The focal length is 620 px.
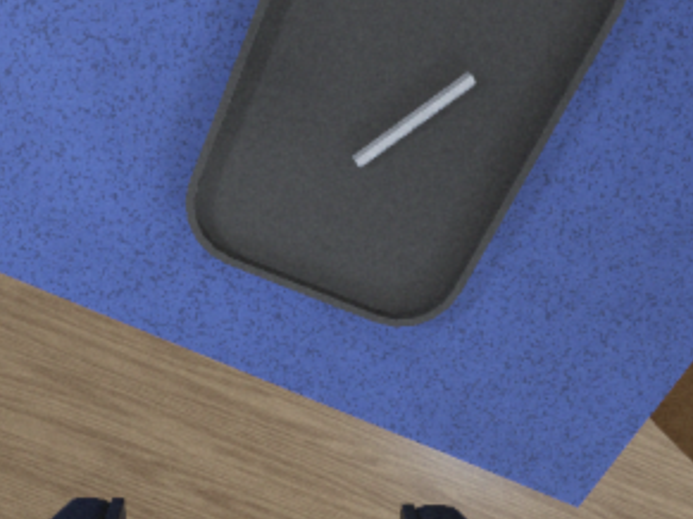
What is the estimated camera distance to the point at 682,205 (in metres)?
0.391

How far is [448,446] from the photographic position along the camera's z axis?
43.3cm

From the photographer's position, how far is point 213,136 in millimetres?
332

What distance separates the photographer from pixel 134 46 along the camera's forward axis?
0.322 metres

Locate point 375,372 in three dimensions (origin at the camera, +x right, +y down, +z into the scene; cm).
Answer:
(1.7, 7.2, 40.8)

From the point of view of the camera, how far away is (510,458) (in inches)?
17.39

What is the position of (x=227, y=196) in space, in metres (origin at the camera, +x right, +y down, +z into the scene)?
(-0.069, -0.036, 0.354)

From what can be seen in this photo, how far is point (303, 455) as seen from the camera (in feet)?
4.321

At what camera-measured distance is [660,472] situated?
1.421 m

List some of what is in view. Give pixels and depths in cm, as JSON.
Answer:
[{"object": "tray", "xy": [382, 34], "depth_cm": 33.4}]

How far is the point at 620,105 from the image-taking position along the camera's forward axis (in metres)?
0.366
